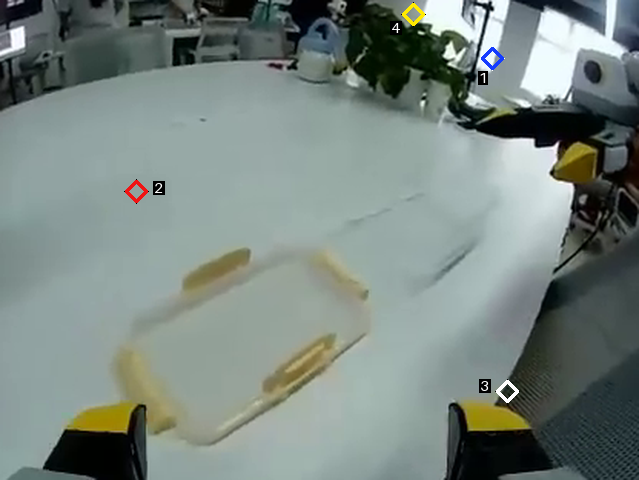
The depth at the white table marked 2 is 344 millimeters.
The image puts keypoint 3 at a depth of 230 millimeters.
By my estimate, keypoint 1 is 4361 millimeters from the camera.
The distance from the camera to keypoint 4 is 4793 millimeters.
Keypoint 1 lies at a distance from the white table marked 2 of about 5959 millimeters.
